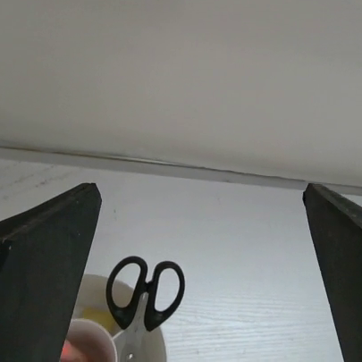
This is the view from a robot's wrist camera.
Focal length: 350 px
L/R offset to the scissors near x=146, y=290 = 5 centimetres to the left
